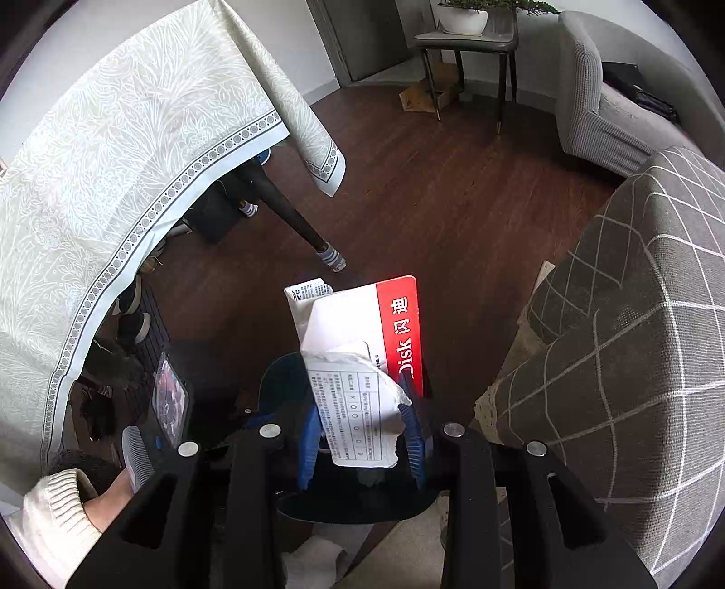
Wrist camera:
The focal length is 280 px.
For this image, determine the depth of the floor at [453, 181]. Measure in centimetres. Leave out the unit. -> 83
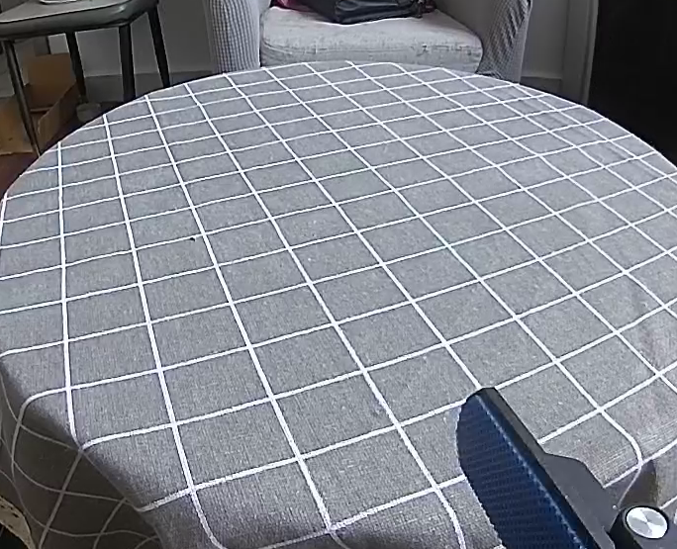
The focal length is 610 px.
For this image, determine the depth of the spot at pixel [354, 482]. Measure in centimetres. Leave out the unit. -> 21
